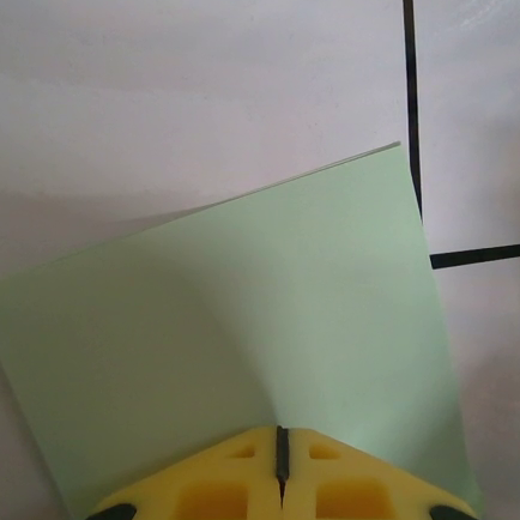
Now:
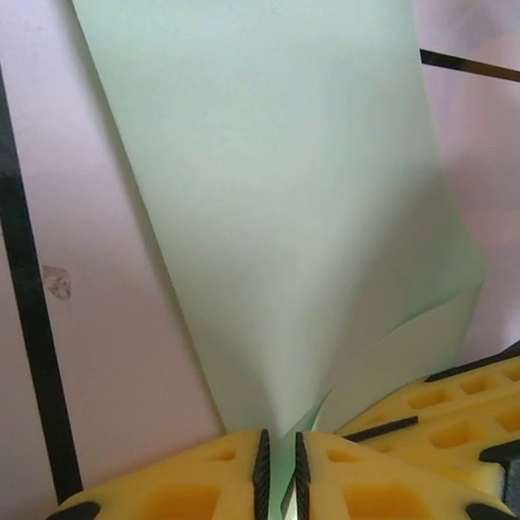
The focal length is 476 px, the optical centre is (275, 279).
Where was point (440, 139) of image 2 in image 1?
[459, 339]
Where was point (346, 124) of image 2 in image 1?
[351, 357]
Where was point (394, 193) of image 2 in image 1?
[402, 412]
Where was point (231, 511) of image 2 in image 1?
on the gripper
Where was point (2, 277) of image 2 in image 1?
out of view
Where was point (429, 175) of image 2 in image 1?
[444, 381]
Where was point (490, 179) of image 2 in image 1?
[516, 362]
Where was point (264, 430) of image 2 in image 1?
on the gripper
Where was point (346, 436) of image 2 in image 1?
on the gripper
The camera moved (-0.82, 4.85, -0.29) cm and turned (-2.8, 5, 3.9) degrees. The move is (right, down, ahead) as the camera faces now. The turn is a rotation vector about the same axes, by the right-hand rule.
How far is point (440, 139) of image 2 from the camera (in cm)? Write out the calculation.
In image 1: (459, 339)
Lens distortion: small
With the camera's turn undone = (459, 339) rotated by (2.8, -5, -3.9) degrees = (415, 303)
Disparity in y = 303 - 139 = 164 px
Pixels from centre = 303 - 279 = 24 px
Depth = (focal length × move down - pixels from centre × move ahead) / disparity = (476 × 4.85 - 24 × (-0.29)) / 164 = (2308.6 - (-6.96)) / 164 = 2315.56 / 164 = 14.1 cm
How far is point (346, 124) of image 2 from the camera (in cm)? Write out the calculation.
In image 1: (351, 357)
Lens distortion: small
With the camera's turn undone = (351, 357) rotated by (2.8, -5, -3.9) degrees = (313, 329)
Disparity in y = 329 - 124 = 205 px
Pixels from centre = 329 - 279 = 50 px
Depth = (focal length × move down - pixels from centre × move ahead) / disparity = (476 × 4.85 - 50 × (-0.29)) / 205 = (2308.6 - (-14.5)) / 205 = 2323.1 / 205 = 11.3 cm
